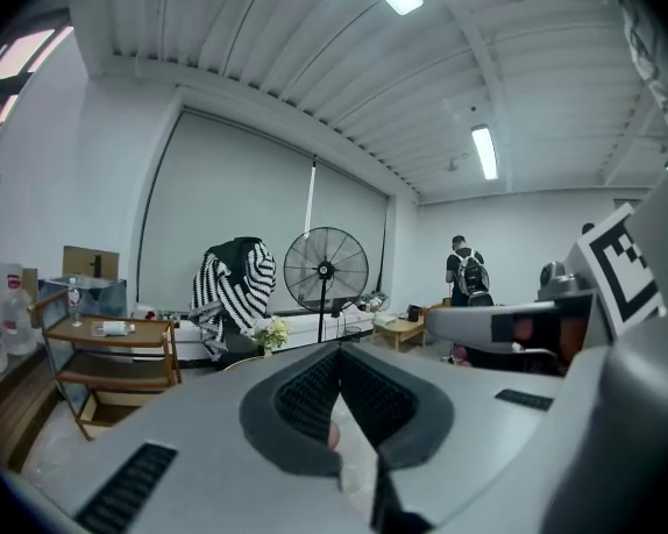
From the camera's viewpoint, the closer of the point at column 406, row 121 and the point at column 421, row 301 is the point at column 406, row 121.
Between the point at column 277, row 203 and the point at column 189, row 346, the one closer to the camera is the point at column 189, row 346.
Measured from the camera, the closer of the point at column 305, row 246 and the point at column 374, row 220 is the point at column 305, row 246.
